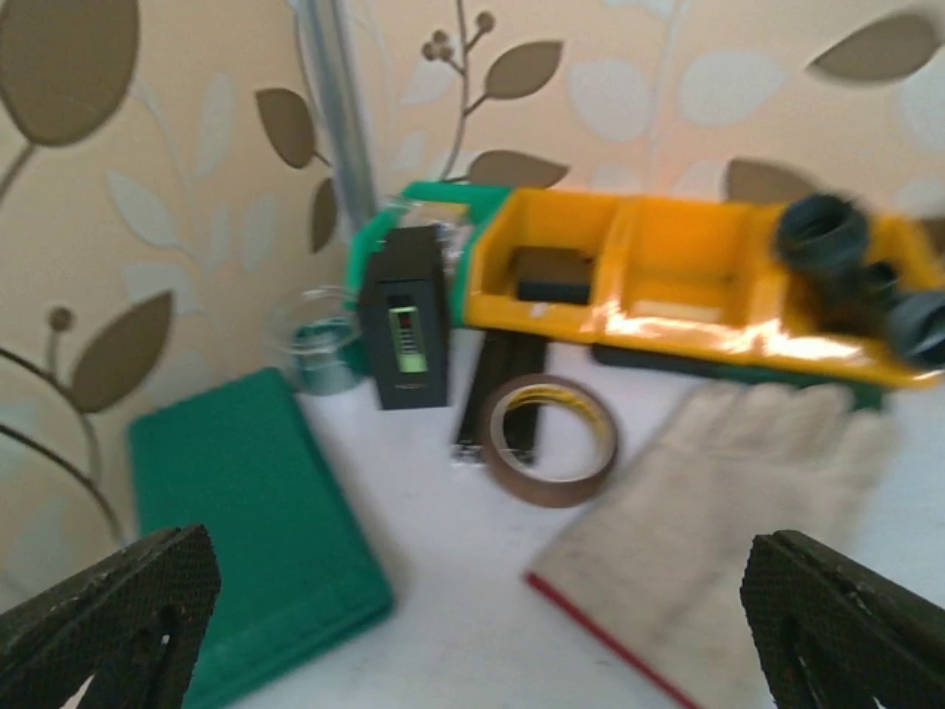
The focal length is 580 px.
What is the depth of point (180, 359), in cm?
47.5
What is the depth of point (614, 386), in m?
0.451
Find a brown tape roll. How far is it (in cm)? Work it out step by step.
Position in the image: (533, 387)
Edge pixels: (482, 440), (617, 440)
Size in the image = 617 − 482 = 135 px
True size ≈ 9.4 cm
Distance from the camera = focal length × true size ÷ size in the image = 580 × 9.4 ÷ 135 = 40.4 cm
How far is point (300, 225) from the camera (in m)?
0.593
